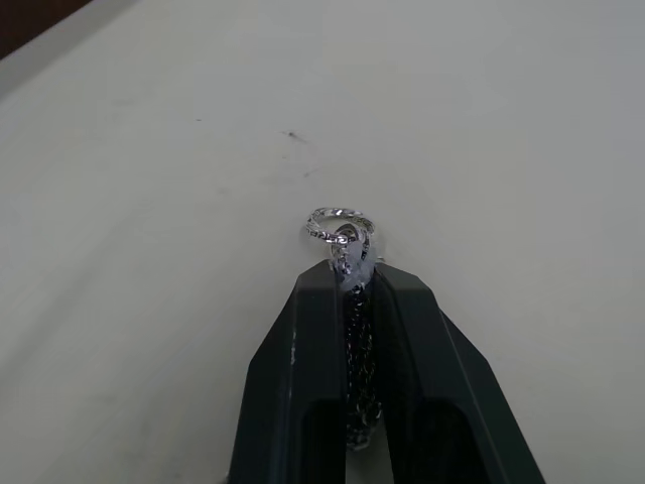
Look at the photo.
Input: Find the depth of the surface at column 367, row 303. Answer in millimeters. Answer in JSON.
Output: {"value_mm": 90}
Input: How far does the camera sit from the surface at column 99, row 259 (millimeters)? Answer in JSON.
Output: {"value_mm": 104}
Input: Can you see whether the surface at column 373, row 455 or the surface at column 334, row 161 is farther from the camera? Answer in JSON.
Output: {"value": "surface at column 334, row 161"}
